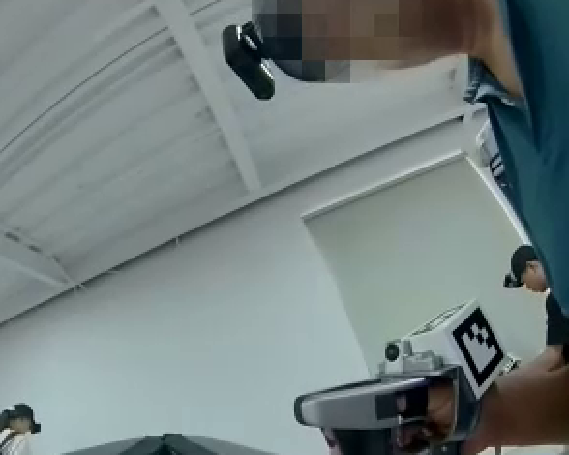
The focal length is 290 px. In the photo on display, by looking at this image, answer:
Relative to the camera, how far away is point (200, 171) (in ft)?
6.804

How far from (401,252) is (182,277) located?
1.614m

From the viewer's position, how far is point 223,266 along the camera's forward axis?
215.0cm

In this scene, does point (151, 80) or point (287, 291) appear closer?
point (151, 80)

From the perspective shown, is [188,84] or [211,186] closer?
[188,84]

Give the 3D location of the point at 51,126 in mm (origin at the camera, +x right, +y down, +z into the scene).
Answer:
(-1207, -642, 1265)

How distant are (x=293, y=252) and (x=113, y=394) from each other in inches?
68.58

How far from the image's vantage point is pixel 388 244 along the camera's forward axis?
7.377 ft

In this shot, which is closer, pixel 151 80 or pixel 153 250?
pixel 151 80

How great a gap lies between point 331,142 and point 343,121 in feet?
0.573

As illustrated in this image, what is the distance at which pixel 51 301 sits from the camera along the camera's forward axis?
2195 mm

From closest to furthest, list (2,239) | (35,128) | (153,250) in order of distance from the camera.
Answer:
1. (35,128)
2. (2,239)
3. (153,250)

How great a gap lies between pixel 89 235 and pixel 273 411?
1934 millimetres

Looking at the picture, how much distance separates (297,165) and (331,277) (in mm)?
839

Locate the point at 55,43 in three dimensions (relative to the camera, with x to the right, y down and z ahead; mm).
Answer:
(-938, -941, 1008)

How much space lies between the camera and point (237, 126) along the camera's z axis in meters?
1.749

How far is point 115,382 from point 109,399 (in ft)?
0.496

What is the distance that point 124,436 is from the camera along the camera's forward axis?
153.4 cm

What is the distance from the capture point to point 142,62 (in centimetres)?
132.2

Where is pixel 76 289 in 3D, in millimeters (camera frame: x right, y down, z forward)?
(-1921, 543, 2220)

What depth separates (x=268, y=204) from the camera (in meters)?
2.377

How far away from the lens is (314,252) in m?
2.120

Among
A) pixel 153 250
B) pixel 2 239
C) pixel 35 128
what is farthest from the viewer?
pixel 153 250
